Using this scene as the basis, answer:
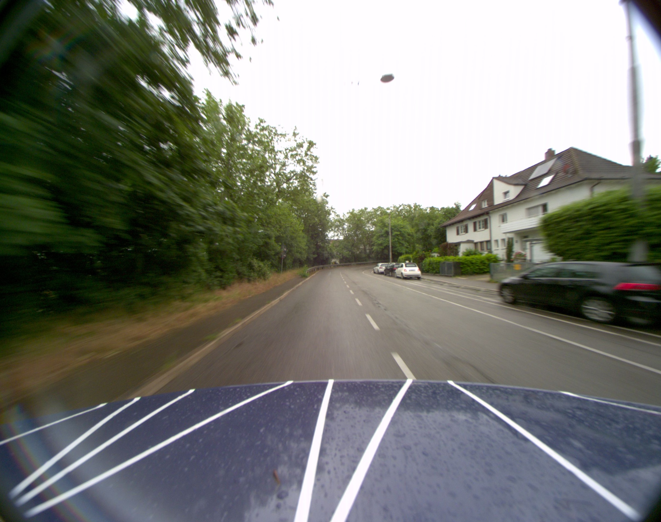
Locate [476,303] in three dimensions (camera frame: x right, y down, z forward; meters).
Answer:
(5.61, 1.53, 8.97)

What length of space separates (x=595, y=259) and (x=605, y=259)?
33 centimetres

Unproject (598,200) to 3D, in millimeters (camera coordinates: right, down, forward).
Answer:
(9703, -2272, 8434)

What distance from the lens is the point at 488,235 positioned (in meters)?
28.2

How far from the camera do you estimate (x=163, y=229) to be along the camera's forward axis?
5.30 meters

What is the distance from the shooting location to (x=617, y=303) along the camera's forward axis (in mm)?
4953

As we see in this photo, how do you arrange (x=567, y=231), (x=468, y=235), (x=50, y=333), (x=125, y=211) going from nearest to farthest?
(x=50, y=333), (x=125, y=211), (x=567, y=231), (x=468, y=235)

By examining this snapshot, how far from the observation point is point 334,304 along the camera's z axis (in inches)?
364

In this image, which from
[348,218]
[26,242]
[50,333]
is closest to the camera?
[26,242]

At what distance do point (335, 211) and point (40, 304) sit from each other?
48.2m

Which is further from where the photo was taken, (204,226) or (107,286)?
(107,286)

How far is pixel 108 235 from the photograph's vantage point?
170 inches

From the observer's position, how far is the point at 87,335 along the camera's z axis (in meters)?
4.70

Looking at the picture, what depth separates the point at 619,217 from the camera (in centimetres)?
756

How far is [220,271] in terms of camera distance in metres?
11.7

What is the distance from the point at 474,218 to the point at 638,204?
2513cm

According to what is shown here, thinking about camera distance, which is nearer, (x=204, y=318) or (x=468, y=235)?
(x=204, y=318)

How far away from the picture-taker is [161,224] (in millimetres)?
5243

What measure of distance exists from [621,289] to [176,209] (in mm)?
9759

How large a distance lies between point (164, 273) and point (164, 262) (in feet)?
2.15

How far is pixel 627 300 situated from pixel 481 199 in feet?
96.7

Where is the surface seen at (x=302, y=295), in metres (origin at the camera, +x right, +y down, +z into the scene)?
(-1.51, 1.63, 11.90)

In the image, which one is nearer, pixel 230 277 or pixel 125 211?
pixel 125 211
